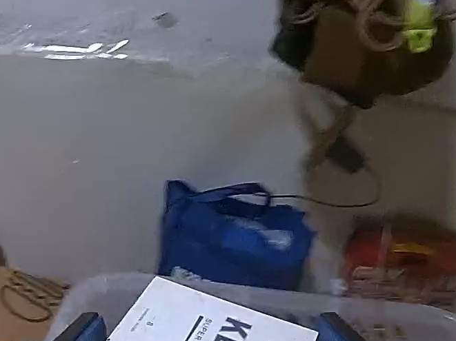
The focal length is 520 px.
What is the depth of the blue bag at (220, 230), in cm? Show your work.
Actual span: about 25.7 cm
Opposite edges: (162, 224), (311, 241)
Apparent span = sqrt((311 - 162)^2 + (241 - 224)^2) = 150 px
Depth = focal length * actual span / apparent span = 520 * 25.7 / 150 = 89.1 cm
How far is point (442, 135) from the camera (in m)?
0.933
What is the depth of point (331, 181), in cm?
94.5
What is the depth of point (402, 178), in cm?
95.7
